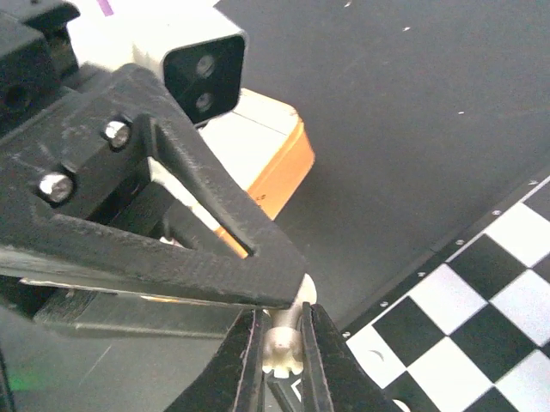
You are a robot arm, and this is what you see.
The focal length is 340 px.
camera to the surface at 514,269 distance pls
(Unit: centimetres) 20.3 centimetres
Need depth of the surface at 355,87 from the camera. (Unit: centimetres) 32.7 centimetres
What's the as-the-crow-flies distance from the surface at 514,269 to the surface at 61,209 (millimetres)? 236 millimetres
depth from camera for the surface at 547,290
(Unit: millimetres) 193 millimetres
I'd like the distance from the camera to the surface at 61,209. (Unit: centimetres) 7.7 centimetres
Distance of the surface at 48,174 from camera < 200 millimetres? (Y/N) Y
